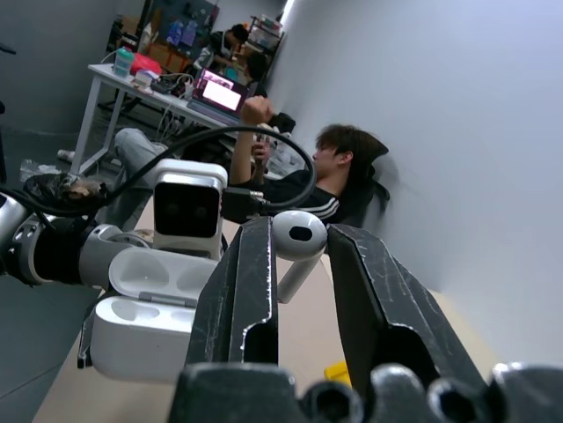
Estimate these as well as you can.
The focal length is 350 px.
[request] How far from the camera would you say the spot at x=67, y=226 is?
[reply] Around 297mm.
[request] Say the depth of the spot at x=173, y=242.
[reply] Around 229mm.
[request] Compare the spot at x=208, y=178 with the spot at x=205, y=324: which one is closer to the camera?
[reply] The spot at x=205, y=324.
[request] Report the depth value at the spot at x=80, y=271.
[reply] Around 295mm.
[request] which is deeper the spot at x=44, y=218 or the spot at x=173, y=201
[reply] The spot at x=44, y=218.
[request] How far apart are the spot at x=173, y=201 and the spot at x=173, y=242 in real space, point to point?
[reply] Around 29mm.
